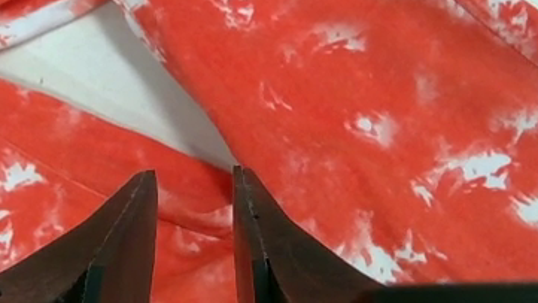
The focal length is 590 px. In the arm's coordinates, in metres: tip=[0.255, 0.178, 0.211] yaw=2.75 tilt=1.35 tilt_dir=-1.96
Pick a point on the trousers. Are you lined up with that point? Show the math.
Trousers: pixel (361, 44)
Where the gripper would land if lowered vertically: (204, 300)
Error right in the image ≈ 0.099 m
Error up in the image ≈ 0.158 m
Image right, in the arm's axes = (cos(yaw), sin(yaw)) = (cos(2.75), sin(2.75)) = (-0.924, 0.382)
Image up, in the arm's axes = (-sin(yaw), cos(yaw)) = (-0.382, -0.924)
Move = error right × image right + error up × image up = 0.099 × (-0.924, 0.382) + 0.158 × (-0.382, -0.924) = (-0.152, -0.108) m
Goal = tip + move = (0.255, 0.178) + (-0.152, -0.108) = (0.103, 0.070) m
Distance to move = √((-0.152)² + (-0.108)²) = 0.186 m
Lined up (within 0.02 m)? 0.186 ≥ 0.02, so no
